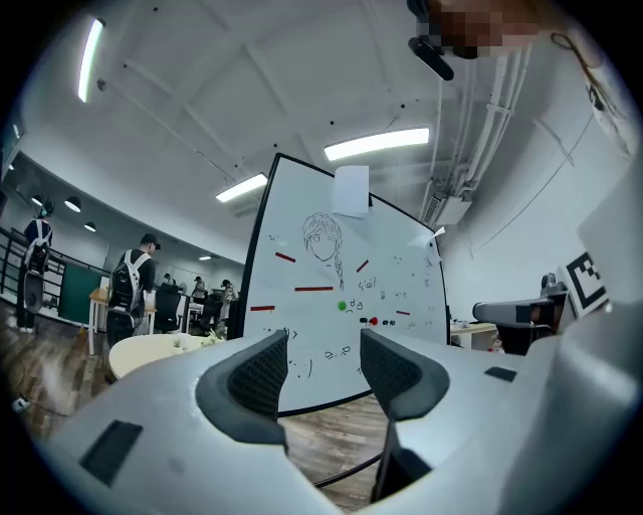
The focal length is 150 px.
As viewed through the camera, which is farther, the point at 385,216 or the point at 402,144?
the point at 402,144

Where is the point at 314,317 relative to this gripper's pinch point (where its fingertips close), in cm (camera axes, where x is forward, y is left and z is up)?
(32.4, 3.4, -12.6)

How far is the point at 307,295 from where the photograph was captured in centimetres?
44.3

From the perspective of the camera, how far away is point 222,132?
1.875m

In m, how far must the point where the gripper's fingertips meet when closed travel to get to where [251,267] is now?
0.346

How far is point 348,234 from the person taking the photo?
0.584 meters

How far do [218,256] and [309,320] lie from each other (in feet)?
14.799

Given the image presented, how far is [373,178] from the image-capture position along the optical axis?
106.10 inches

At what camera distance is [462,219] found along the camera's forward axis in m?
2.907

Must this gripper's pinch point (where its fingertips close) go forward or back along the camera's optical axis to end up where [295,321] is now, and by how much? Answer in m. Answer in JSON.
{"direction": "forward", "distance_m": 0.295}

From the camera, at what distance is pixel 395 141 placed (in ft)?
4.420

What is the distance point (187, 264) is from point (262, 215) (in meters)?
4.633

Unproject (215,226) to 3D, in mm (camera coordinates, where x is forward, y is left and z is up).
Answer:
(3694, 3039, 853)

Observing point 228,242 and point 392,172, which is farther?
point 228,242

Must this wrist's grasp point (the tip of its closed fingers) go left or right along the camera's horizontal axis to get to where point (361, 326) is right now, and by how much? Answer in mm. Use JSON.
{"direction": "right", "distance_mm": 124}

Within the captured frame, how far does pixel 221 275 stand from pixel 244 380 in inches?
187.79

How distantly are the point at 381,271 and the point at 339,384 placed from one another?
0.456m

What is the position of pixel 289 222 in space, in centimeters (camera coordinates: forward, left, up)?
(47.9, 11.0, 11.2)

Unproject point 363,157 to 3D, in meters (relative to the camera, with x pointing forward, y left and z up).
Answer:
(2.346, -0.693, 1.757)

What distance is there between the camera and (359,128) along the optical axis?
1.908m

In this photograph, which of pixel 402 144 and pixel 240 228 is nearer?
pixel 402 144

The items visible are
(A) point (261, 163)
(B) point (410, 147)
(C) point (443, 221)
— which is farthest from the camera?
(C) point (443, 221)

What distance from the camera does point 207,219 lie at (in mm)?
3528

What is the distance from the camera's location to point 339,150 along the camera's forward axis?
1.551 m

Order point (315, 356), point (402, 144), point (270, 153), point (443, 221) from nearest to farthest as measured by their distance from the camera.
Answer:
point (315, 356)
point (402, 144)
point (270, 153)
point (443, 221)

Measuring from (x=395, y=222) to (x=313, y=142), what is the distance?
2.333m

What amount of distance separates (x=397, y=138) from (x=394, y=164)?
3.990 feet
